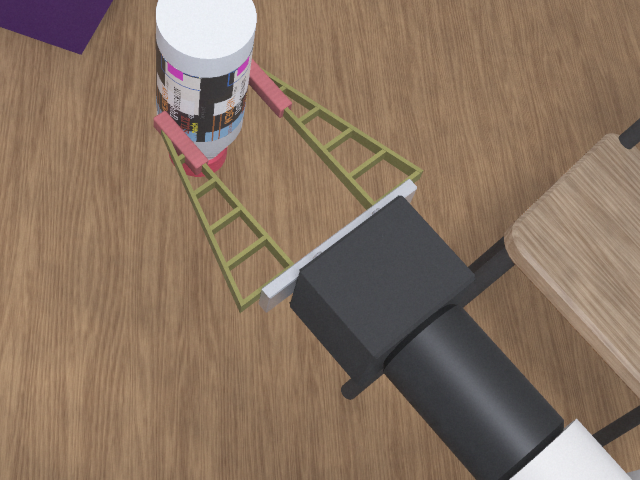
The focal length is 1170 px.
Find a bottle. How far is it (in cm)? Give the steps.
Location: (205, 70)
Opposite edges: (156, 86), (247, 86)
Apparent span = 247 - 156 = 91 px
Physical span ~ 4.1 cm
Depth = focal length * physical span / apparent span = 1170 * 4.1 / 91 = 52.7 cm
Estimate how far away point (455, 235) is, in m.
2.260
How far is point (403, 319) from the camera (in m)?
0.493
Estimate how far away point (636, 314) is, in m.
1.629
